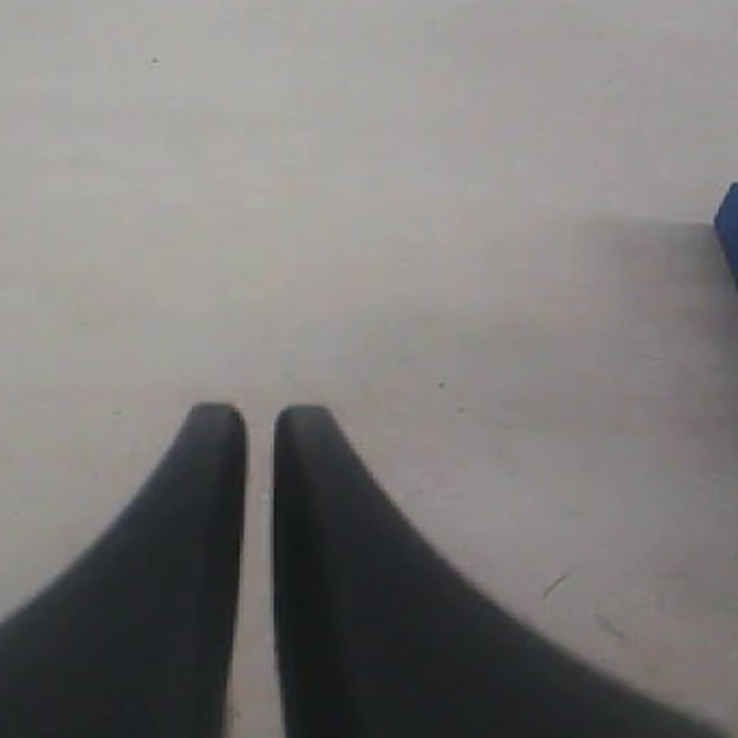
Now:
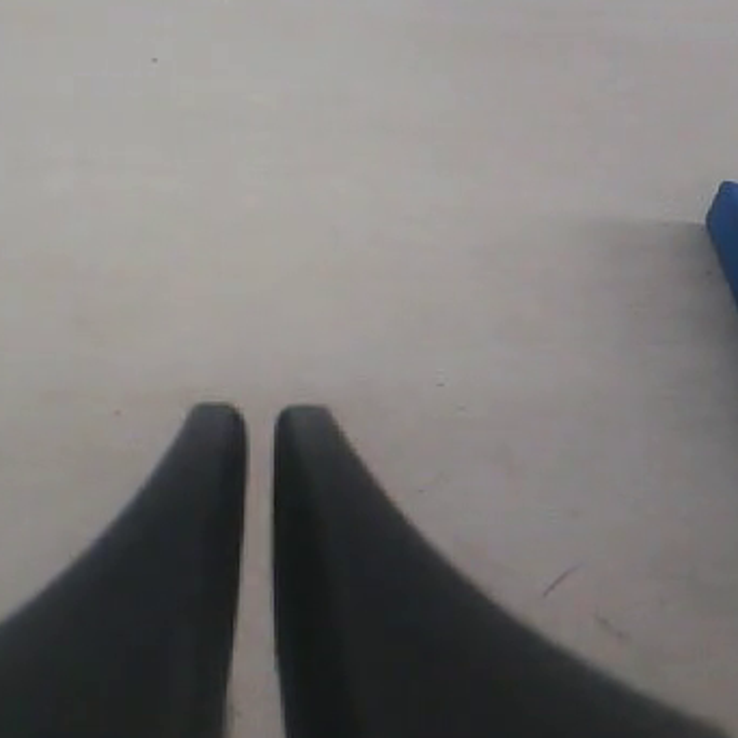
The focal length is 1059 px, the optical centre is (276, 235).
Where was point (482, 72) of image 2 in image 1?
[485, 73]
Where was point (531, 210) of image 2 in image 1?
[534, 210]
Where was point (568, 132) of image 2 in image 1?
[572, 133]
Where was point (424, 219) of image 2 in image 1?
[426, 219]
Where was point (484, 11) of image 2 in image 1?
[488, 13]
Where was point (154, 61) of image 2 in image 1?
[156, 63]
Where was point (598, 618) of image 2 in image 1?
[600, 618]
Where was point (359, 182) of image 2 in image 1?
[361, 183]
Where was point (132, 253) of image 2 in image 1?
[133, 254]
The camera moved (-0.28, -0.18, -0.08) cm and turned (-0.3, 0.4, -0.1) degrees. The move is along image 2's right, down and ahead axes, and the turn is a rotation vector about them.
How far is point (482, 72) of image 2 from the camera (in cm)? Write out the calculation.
In image 1: (485, 73)
Lens distortion: small
With the camera's turn undone = (485, 73) rotated by (0.3, -0.4, 0.1) degrees = (478, 68)
Shift in x = 478 - 482 = -4 px, too small to triangulate
Estimated depth ~ 59.1 cm
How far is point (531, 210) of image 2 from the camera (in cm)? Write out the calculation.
In image 1: (534, 210)
Lens distortion: small
With the camera's turn undone = (534, 210) rotated by (0.3, -0.4, 0.1) degrees = (526, 205)
Shift in x = 526 - 531 = -5 px, too small to triangulate
Estimated depth ~ 48.3 cm
